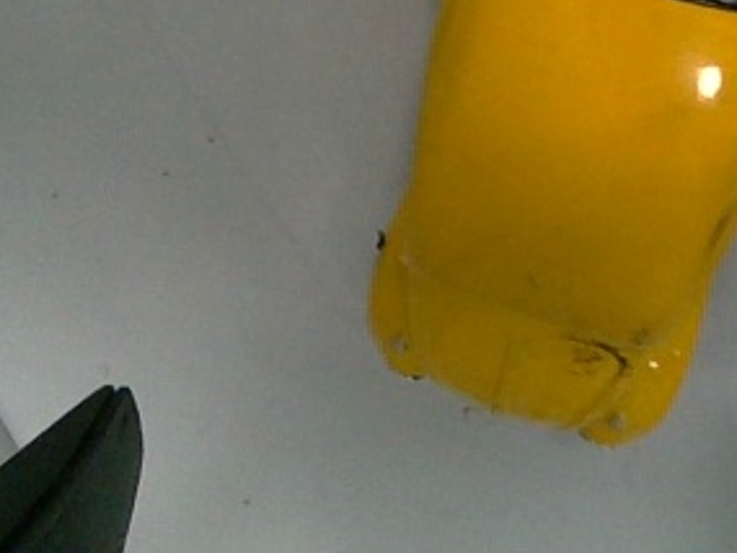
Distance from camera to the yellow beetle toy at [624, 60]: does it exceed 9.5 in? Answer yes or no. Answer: no
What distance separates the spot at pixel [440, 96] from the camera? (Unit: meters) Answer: roughly 0.111 m
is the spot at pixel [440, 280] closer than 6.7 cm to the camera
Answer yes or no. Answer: no
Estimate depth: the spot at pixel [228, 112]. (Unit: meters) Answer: roughly 0.170 m
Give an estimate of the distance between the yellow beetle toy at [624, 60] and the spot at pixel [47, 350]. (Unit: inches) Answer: roughly 6.0 in
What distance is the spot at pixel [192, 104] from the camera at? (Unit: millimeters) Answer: roughly 171 mm
